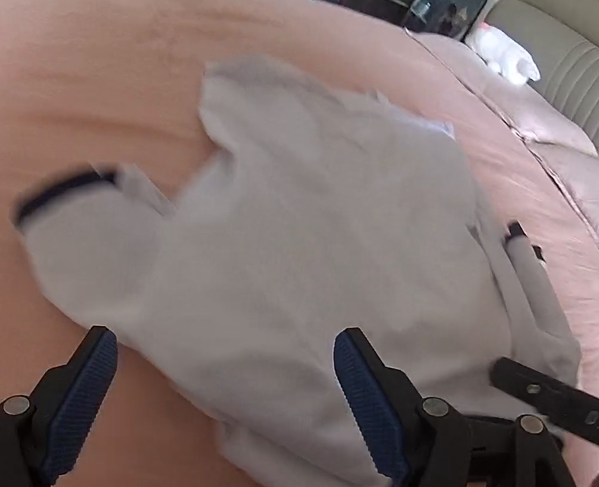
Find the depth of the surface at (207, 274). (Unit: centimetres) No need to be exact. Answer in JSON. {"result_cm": 19}
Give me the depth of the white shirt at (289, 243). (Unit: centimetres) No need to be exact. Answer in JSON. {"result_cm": 24}
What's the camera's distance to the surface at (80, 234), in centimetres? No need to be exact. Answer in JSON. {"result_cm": 18}
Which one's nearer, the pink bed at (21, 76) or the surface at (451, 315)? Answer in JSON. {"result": "surface at (451, 315)"}
